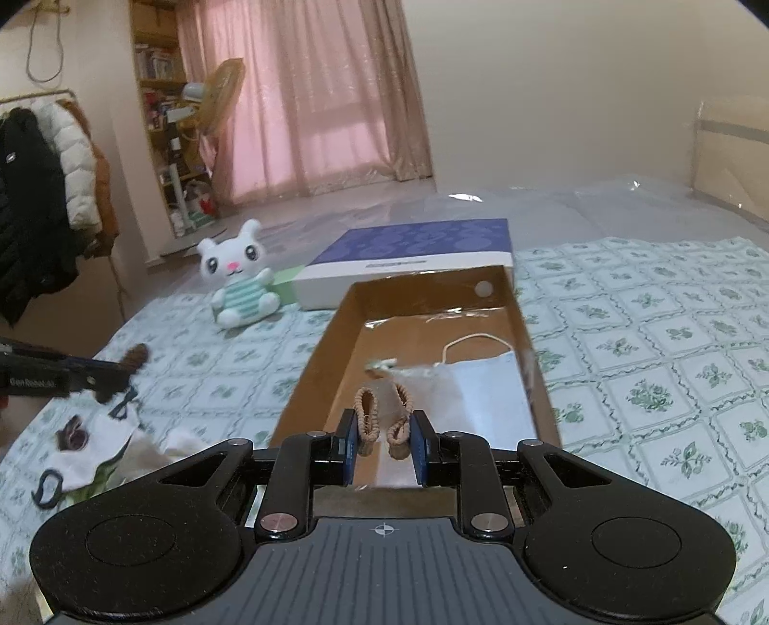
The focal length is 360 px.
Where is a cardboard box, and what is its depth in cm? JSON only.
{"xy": [375, 252], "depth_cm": 61.6}
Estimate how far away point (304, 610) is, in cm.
4.0
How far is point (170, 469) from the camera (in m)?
0.075
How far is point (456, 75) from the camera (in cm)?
105.1
